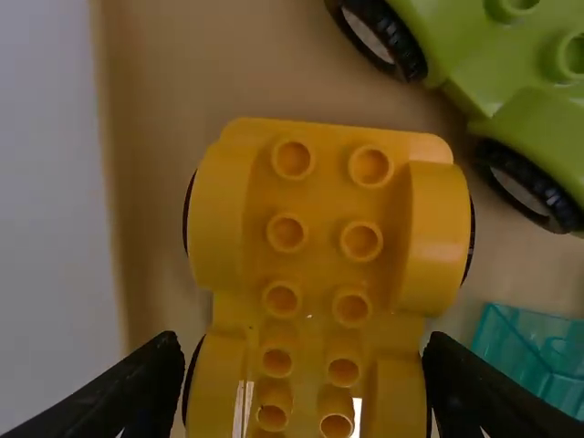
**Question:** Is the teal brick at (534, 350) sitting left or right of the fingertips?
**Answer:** Right.

